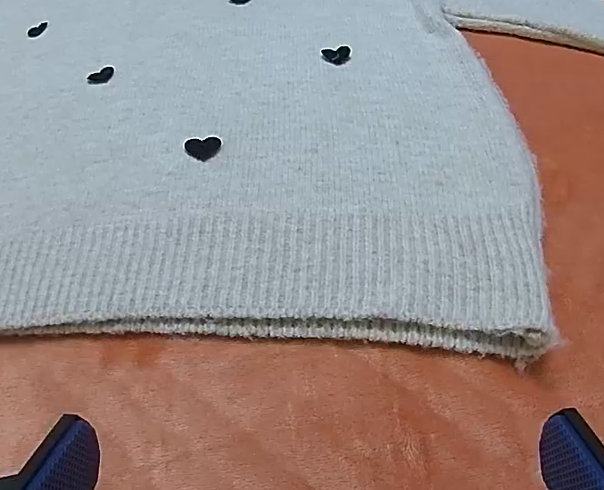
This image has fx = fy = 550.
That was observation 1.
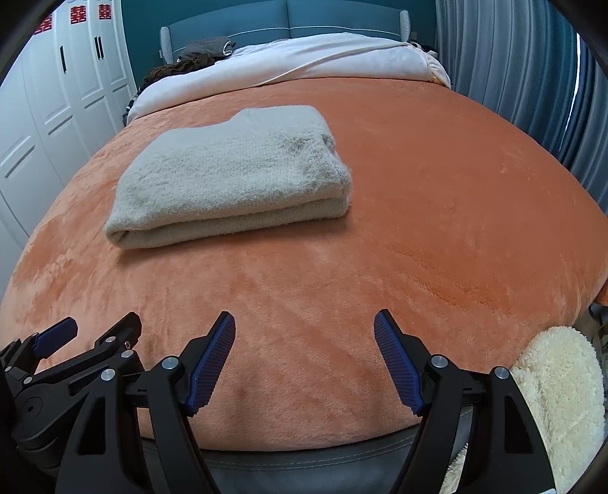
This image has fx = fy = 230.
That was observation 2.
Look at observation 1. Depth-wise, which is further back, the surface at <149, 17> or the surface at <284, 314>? The surface at <149, 17>
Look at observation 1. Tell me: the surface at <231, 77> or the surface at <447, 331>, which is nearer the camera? The surface at <447, 331>
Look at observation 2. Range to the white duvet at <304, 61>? 789 mm
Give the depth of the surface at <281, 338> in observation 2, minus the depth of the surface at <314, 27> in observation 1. -261 mm
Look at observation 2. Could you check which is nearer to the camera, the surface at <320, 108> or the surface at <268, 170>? The surface at <268, 170>
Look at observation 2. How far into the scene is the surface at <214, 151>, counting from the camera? 238 mm
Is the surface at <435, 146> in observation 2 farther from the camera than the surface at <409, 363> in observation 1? Yes
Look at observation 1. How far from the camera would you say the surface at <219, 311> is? 248 mm
